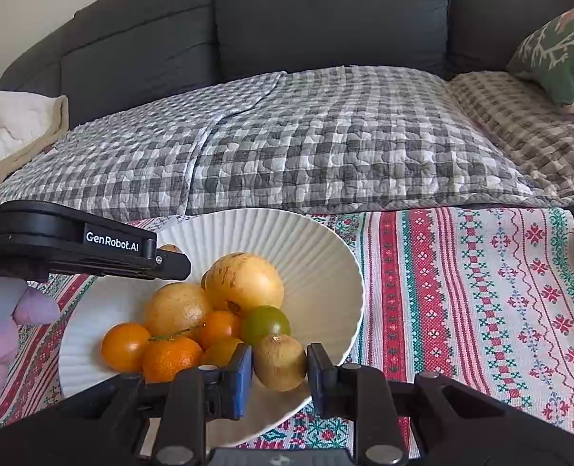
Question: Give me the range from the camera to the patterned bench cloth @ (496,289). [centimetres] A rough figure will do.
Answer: 22 cm

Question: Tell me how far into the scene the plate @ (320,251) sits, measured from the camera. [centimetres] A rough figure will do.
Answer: 24 cm

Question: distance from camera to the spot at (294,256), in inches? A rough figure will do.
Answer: 10 in

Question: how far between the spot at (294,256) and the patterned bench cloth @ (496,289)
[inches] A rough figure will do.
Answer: 6 in

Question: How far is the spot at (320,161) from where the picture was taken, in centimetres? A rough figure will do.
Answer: 35 cm

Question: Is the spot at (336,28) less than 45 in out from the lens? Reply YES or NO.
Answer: YES

